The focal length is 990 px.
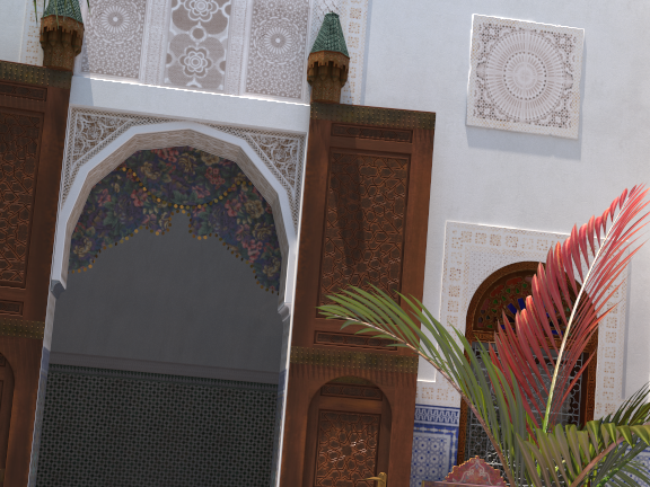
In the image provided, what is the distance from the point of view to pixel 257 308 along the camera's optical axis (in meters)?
7.26

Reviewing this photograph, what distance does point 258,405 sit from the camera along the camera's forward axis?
712 cm

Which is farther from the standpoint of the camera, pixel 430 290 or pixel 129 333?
pixel 129 333

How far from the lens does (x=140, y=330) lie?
708cm

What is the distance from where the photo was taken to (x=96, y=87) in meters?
4.52

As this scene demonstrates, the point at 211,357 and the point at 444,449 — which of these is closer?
the point at 444,449

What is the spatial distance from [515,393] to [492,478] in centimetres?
103

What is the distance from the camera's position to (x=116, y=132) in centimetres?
452

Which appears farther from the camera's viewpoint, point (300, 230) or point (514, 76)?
point (514, 76)

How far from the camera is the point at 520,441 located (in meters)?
3.17

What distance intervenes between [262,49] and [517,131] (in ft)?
4.16

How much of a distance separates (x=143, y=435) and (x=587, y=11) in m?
4.05

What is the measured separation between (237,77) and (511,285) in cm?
161

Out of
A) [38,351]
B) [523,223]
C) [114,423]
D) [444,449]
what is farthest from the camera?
[114,423]

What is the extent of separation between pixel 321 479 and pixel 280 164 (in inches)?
57.4

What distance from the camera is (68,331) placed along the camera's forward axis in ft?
23.0

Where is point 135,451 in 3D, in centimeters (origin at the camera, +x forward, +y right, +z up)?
(690, -135, -149)

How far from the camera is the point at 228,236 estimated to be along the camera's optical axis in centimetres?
479

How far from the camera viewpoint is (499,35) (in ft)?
16.1

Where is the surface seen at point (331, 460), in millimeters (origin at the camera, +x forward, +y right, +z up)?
(4304, 29, -960)

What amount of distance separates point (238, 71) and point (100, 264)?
114 inches

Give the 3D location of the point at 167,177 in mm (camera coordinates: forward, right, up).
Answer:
(4785, -759, 314)

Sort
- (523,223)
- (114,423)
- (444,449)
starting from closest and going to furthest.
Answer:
(444,449) → (523,223) → (114,423)
